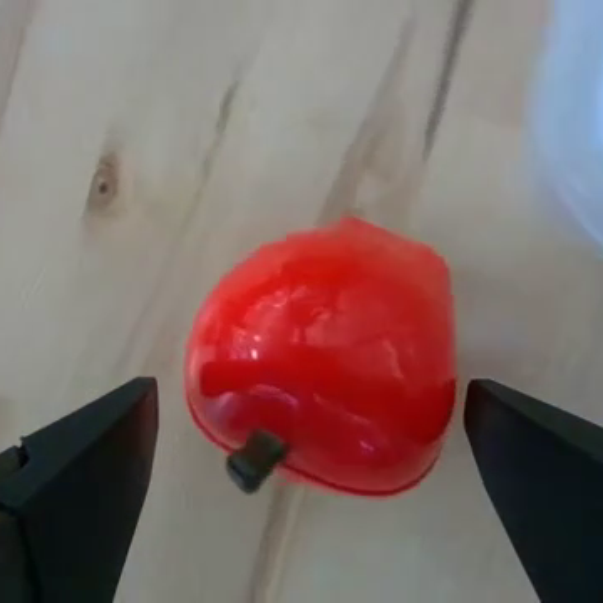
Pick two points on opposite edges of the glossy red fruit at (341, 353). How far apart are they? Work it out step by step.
Real size ≈ 5.1 cm
Edges: (203, 307), (454, 391)
Apparent size = √((454 - 203)² + (391 - 307)²) = 265 px
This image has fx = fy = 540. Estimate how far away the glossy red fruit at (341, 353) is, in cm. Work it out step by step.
Distance = focal length · real size / apparent size = 540 · 5.1 / 265 = 10.4 cm
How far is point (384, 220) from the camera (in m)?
0.14
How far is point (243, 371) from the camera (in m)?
0.10
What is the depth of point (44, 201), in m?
0.16
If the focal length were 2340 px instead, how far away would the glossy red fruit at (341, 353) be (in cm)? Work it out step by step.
Distance = focal length · real size / apparent size = 2340 · 5.1 / 265 = 45.0 cm
